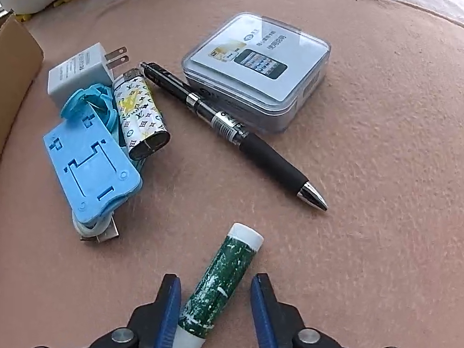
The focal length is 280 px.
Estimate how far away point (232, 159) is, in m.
0.15
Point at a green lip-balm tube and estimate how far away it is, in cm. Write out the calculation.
Pixel: (225, 272)
Endpoints: (195, 288), (225, 306)
Size in the image = sqrt((225 - 195)**2 + (306 - 288)**2) = 35 px
Real size ~ 1.5 cm
Distance = focal length * real size / size in the image = 280 * 1.5 / 35 = 12.0 cm
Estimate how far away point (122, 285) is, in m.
0.14
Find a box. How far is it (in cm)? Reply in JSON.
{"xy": [260, 67], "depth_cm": 13.9}
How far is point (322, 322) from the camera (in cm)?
11.8
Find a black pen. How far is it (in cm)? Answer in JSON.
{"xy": [253, 146], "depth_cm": 14.0}
